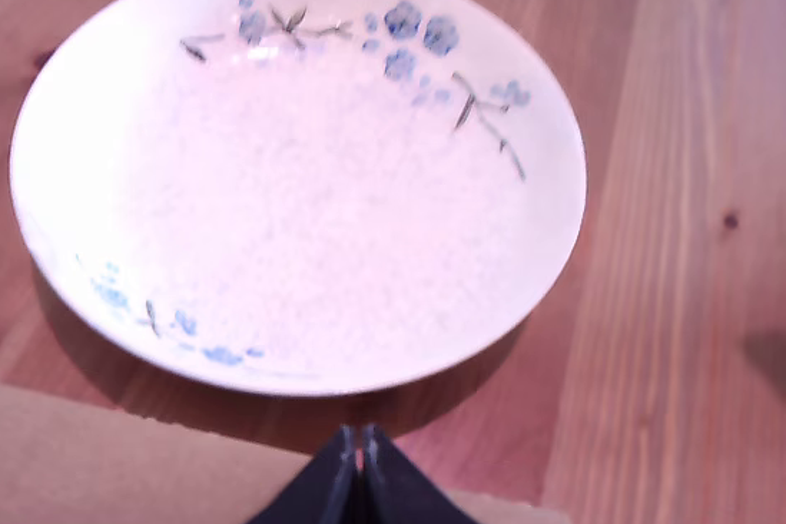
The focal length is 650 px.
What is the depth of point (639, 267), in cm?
25.1
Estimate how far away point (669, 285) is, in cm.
24.8
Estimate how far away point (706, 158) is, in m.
0.281
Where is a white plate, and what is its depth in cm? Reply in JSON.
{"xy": [259, 202], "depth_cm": 24.8}
